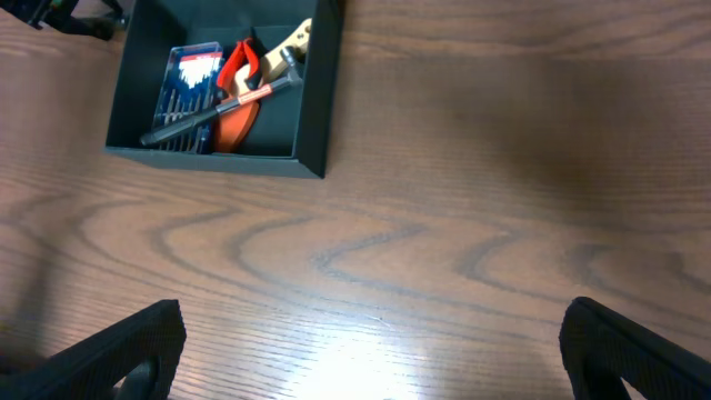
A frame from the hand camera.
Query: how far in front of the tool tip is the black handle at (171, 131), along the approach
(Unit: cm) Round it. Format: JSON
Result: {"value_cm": 28}
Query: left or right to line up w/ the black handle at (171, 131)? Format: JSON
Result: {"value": "left"}
